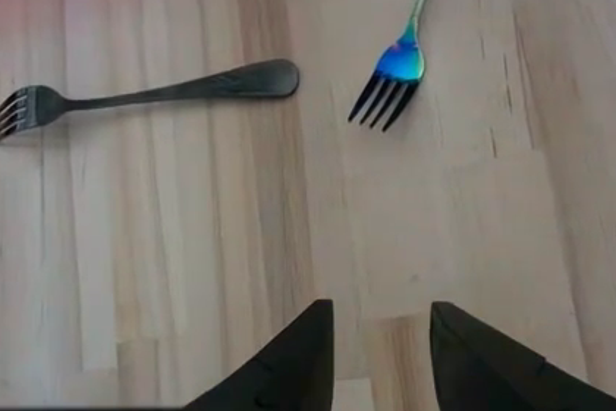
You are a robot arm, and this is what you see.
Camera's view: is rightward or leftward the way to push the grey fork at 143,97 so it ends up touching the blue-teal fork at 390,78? Rightward
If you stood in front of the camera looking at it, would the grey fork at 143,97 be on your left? No
